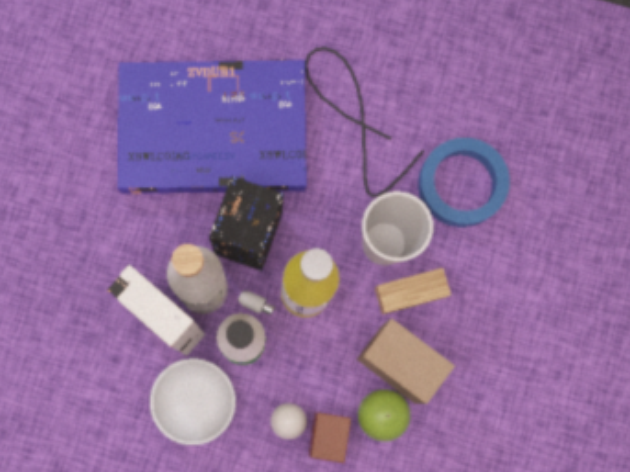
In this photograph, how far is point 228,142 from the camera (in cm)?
106.3

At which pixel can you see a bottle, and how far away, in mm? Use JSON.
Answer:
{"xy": [309, 283], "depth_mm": 869}

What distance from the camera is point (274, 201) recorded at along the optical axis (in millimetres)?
960

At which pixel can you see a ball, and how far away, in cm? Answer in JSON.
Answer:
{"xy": [289, 421], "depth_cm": 99.0}

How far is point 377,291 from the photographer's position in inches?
41.33

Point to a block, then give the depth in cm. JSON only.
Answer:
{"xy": [412, 291], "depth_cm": 104.1}

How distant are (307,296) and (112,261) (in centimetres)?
28.9

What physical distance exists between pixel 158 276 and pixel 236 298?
0.327ft

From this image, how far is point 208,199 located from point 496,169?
35.6 cm

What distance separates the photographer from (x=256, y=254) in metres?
0.95

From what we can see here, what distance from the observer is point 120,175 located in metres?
1.05

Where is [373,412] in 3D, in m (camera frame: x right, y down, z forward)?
(0.068, 0.203, 0.987)

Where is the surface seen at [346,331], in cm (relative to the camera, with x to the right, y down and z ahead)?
(3.8, 11.7, 105.7)

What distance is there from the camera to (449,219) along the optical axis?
1.07 m

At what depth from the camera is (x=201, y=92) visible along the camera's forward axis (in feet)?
3.52

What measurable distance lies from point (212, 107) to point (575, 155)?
1.501ft

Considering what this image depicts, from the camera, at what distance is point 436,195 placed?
1.07 metres

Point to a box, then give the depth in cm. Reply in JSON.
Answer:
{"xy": [405, 362], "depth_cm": 97.6}
